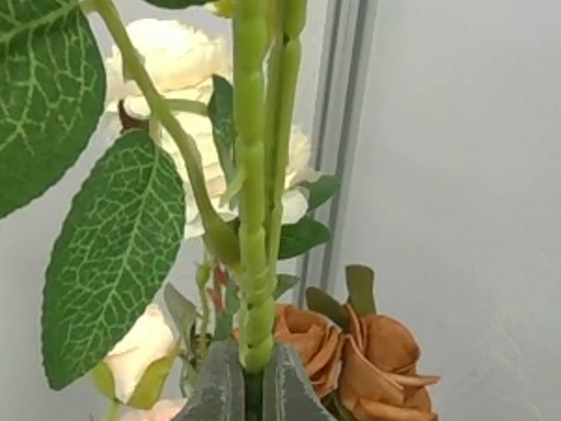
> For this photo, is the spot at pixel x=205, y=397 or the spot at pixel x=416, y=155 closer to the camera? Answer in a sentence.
In this photo, of the spot at pixel x=205, y=397 and the spot at pixel x=416, y=155, the one closer to the camera is the spot at pixel x=205, y=397.
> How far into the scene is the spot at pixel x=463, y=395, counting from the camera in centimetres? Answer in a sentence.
Looking through the camera, the spot at pixel x=463, y=395 is about 58.2 centimeters away.
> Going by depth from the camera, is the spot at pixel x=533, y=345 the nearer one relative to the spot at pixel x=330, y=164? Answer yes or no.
yes
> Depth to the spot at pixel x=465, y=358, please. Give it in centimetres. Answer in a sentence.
The distance from the camera to the spot at pixel x=465, y=358 is 57.5 centimeters.
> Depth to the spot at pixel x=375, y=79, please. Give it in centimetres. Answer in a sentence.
In camera coordinates, the spot at pixel x=375, y=79 has a depth of 62.5 centimeters.
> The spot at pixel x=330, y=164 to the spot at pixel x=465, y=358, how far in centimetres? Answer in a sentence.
A string stretched from the spot at pixel x=330, y=164 to the spot at pixel x=465, y=358 would measure 20.8 centimeters.
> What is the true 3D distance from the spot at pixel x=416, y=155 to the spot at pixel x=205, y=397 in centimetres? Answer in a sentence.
The vector from the spot at pixel x=416, y=155 to the spot at pixel x=205, y=397 has a length of 50.4 centimeters.
